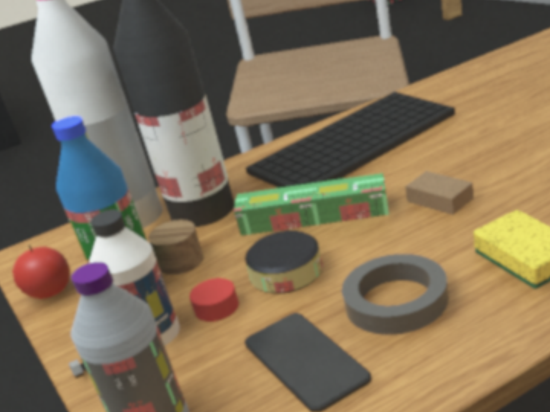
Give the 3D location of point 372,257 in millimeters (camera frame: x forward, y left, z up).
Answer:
(911, -112, -59)

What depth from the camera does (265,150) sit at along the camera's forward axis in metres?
1.222

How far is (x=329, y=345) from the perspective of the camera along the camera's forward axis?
775 millimetres

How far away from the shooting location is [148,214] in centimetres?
108.3

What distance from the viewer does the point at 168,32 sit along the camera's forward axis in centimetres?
95.3

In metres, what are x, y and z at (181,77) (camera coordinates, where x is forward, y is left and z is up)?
(0.970, 0.107, 0.149)

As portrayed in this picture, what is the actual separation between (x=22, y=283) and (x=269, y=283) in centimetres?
29.2

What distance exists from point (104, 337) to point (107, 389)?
5.5 centimetres

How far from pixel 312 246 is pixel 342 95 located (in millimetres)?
1067

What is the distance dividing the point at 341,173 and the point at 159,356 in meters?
0.472

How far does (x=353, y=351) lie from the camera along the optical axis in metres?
0.772

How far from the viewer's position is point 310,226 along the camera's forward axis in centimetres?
99.9

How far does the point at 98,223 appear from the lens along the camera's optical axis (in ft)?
2.604

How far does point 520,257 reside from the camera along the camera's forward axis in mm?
801

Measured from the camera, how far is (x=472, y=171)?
3.407 ft

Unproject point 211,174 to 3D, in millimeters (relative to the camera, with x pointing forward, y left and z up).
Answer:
(1033, 79, 38)

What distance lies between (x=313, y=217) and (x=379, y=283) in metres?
0.165
